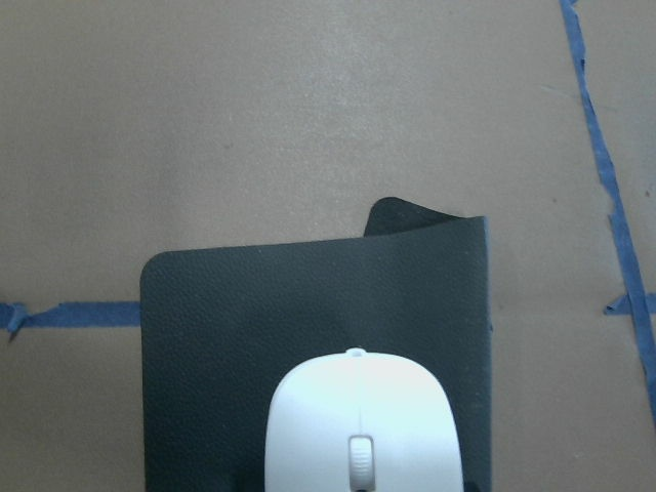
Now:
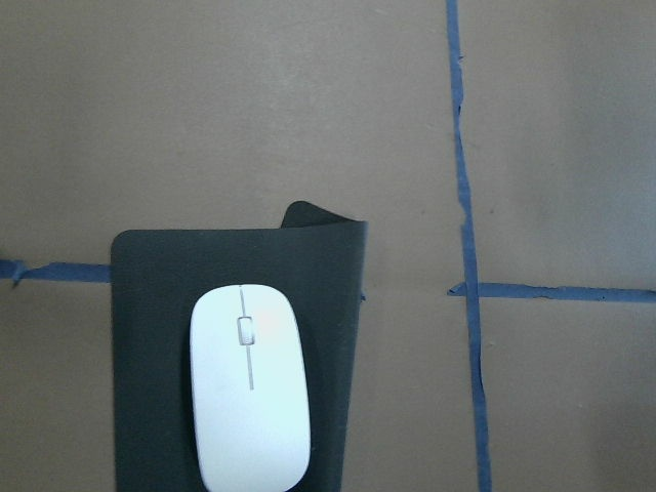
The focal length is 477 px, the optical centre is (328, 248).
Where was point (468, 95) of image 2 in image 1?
[592, 47]
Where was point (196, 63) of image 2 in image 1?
[239, 32]
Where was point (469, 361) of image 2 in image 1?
[649, 407]
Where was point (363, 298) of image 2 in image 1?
[491, 327]
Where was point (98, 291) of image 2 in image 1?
[125, 339]
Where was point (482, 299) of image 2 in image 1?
[653, 317]
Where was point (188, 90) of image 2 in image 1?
[230, 66]
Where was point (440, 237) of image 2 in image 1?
[583, 234]
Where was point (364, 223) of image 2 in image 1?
[482, 220]
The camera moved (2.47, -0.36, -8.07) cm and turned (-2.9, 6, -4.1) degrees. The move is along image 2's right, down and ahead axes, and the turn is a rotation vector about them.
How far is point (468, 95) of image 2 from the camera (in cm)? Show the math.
Match in image 1: (592, 47)
Lens distortion: small
With the camera's turn undone = (592, 47) rotated by (2.9, -6, 4.1) degrees = (549, 47)
Parallax in x = 549 - 468 = 81 px
Pixels from centre = 549 - 328 = 221 px
Depth = (focal length * move right - pixels from centre * move ahead) / parallax = (477 * 2.47 - 221 * (-8.07)) / 81 = (1178.19 - (-1783.47)) / 81 = 2961.66 / 81 = 36.6 cm
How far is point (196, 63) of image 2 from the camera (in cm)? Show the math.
Match in image 1: (239, 32)
Lens distortion: small
With the camera's turn undone = (239, 32) rotated by (2.9, -6, 4.1) degrees = (201, -12)
Parallax in y = -12 - 63 = -75 px
Pixels from centre = -12 - 248 = -260 px
Depth = (focal length * move down - pixels from centre * move ahead) / parallax = (477 * (-0.36) - (-260) * (-8.07)) / (-75) = (-171.72 - 2098.2) / (-75) = -2269.92 / (-75) = 30.3 cm
